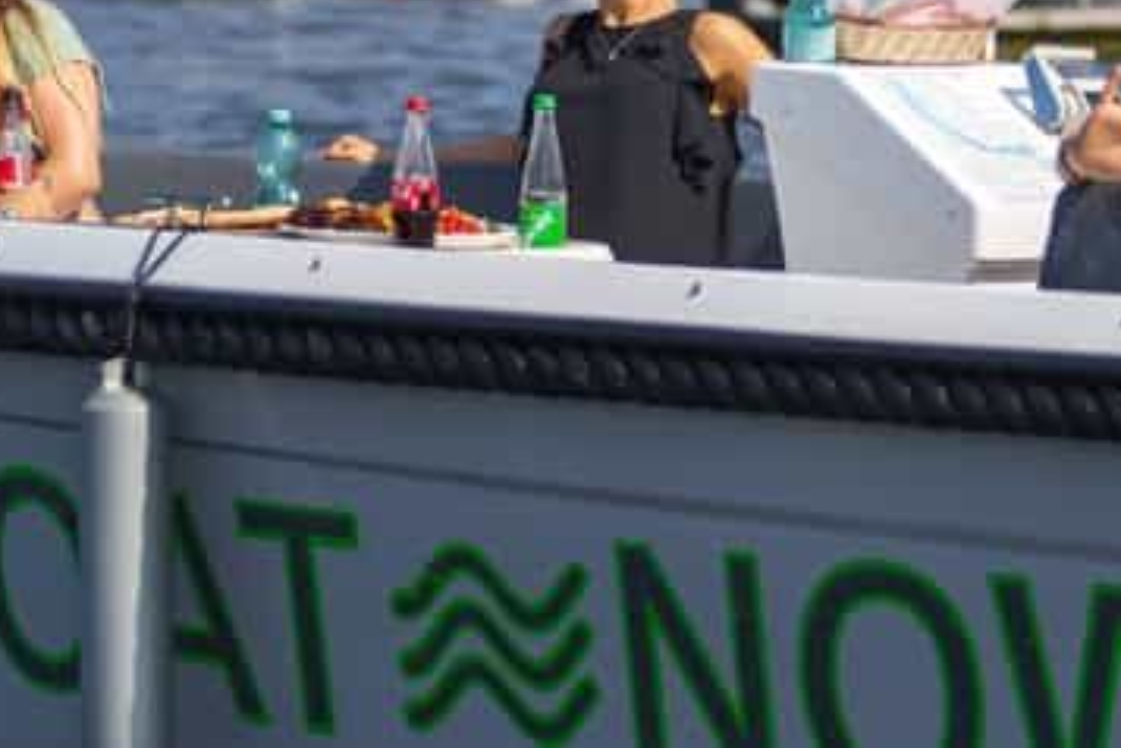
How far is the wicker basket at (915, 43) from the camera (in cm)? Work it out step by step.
Edge pixels: (835, 41), (995, 47)
Actual size ≈ 22.5 cm
Size in pixels = √((995 - 835)² + (47 - 41)²) = 160 px
Focal length ≈ 7530 px
Depth = focal length × actual size / size in pixels = 7530 × 22.5 / 160 = 1058.9 cm
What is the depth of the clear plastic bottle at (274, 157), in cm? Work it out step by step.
Edge pixels: (277, 108), (277, 205)
Actual size ≈ 14.9 cm
Size in pixels = 205 - 108 = 97 px
Depth = focal length × actual size / size in pixels = 7530 × 14.9 / 97 = 1156.7 cm
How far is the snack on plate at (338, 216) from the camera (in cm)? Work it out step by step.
Edge pixels: (290, 212), (391, 218)
Actual size ≈ 14.2 cm
Size in pixels = √((391 - 290)² + (218 - 212)²) = 101 px
Depth = focal length × actual size / size in pixels = 7530 × 14.2 / 101 = 1058.7 cm
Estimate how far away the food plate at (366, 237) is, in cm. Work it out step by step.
Edge pixels: (280, 235), (516, 238)
Actual size ≈ 31.3 cm
Size in pixels = √((516 - 280)² + (238 - 235)²) = 236 px
Depth = focal length × actual size / size in pixels = 7530 × 31.3 / 236 = 998.7 cm
